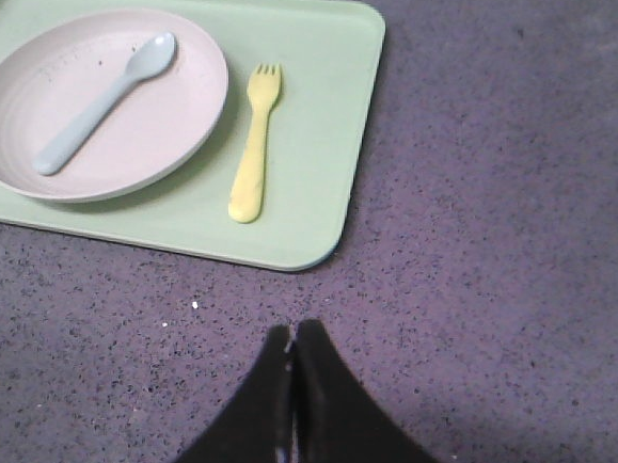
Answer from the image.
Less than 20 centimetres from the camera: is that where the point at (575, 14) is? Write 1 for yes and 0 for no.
0

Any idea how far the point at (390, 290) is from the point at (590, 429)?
about 12.6 centimetres

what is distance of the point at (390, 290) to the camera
about 33.1 centimetres

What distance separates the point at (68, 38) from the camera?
about 44.7 centimetres

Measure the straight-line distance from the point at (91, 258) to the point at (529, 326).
about 28.1 centimetres

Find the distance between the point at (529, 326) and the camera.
about 31.5 centimetres

